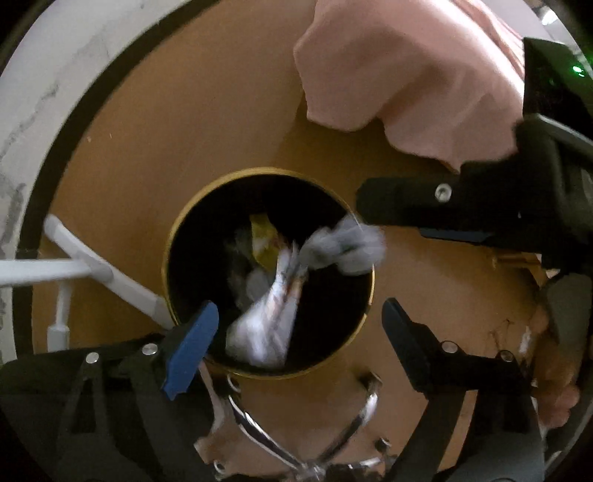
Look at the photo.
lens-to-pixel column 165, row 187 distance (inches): 9
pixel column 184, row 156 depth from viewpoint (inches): 9
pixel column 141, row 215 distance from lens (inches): 8
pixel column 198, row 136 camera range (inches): 9
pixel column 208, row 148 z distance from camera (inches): 9
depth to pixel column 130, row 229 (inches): 8
